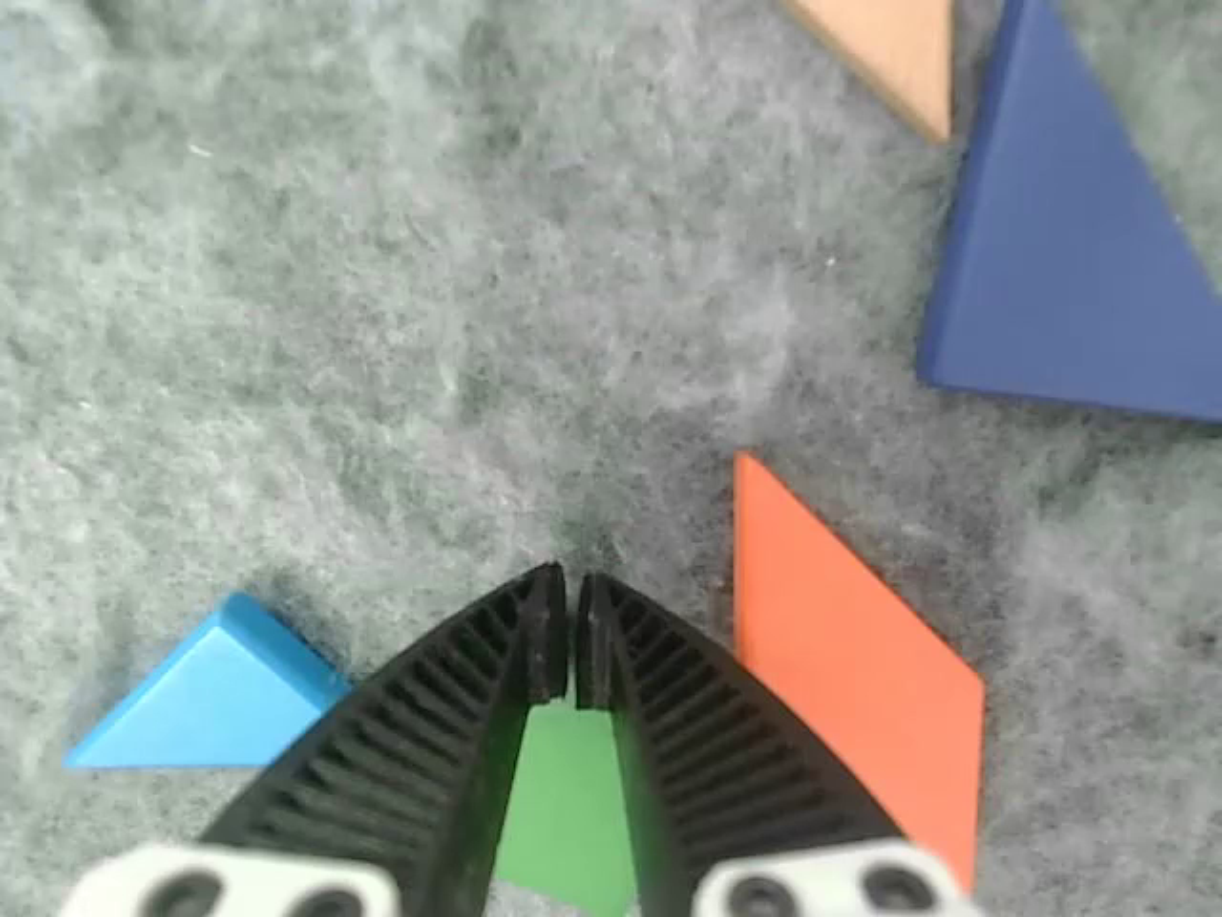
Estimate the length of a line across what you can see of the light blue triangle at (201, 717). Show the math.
True span: about 1.9 cm
Edges: (155, 669), (249, 767)
Apparent span = sqrt((249 - 155)^2 + (767 - 669)^2) = 136 px
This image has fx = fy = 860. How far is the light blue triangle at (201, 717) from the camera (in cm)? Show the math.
Distance from the camera = focal length * true span / apparent span = 860 * 1.9 / 136 = 12.0 cm
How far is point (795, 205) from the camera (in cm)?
11.3
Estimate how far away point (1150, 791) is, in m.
0.134
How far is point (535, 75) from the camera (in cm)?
10.8
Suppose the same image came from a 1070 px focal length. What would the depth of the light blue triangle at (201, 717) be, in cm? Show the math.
Distance from the camera = focal length * true span / apparent span = 1070 * 1.9 / 136 = 14.9 cm
